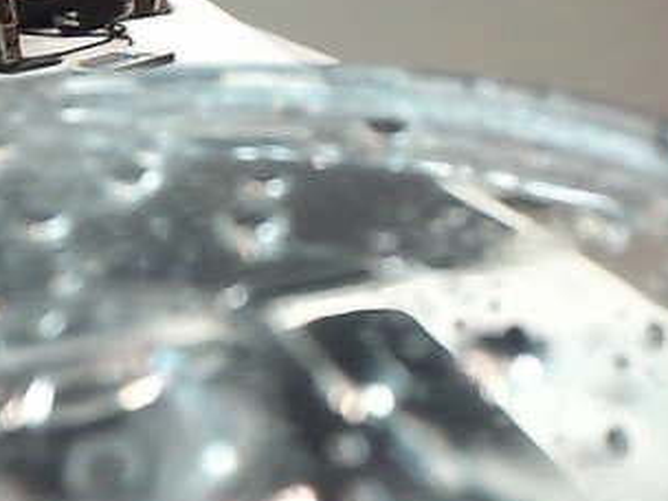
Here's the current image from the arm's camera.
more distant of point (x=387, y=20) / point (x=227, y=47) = point (x=387, y=20)
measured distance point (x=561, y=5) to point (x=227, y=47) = 1.76 meters
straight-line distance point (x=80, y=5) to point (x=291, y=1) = 1.28 meters
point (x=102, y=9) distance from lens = 0.91 meters
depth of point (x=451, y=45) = 2.35 meters
